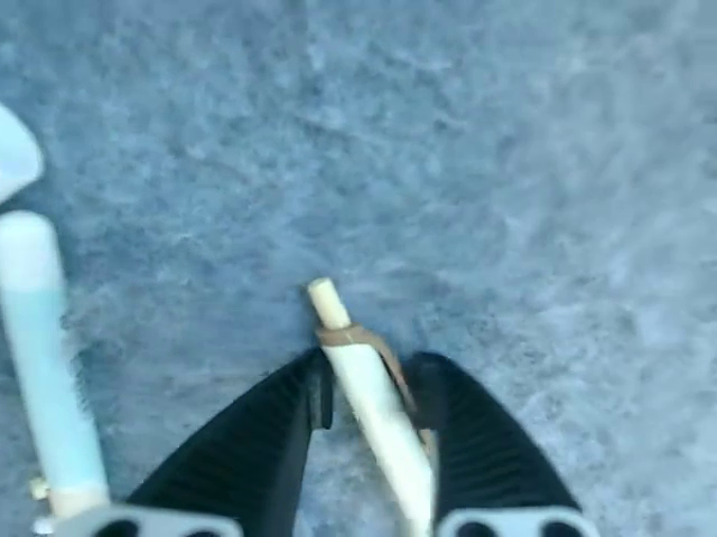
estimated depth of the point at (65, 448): 4.5 inches
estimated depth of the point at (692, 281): 4.5 inches
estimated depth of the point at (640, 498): 5.3 inches
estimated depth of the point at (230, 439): 3.7 inches
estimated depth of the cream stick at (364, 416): 4.6 inches
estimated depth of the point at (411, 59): 3.9 inches
